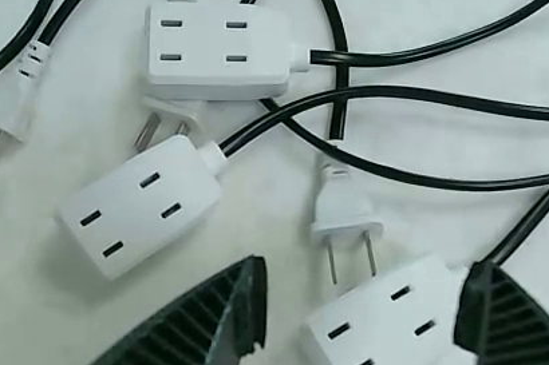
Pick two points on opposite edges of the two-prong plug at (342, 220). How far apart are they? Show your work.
True size ≈ 2.2 cm
Edge pixels: (312, 234), (372, 207)
Size in pixels = √((372 - 312)² + (234 - 207)²) = 66 px
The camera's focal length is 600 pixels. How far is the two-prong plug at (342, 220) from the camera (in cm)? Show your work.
Distance from the camera = focal length · true size / size in pixels = 600 · 2.2 / 66 = 20.0 cm
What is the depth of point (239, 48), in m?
0.204
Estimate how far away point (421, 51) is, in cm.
22.7
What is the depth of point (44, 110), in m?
0.236
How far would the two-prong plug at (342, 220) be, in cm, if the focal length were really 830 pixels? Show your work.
Distance from the camera = focal length · true size / size in pixels = 830 · 2.2 / 66 = 27.7 cm
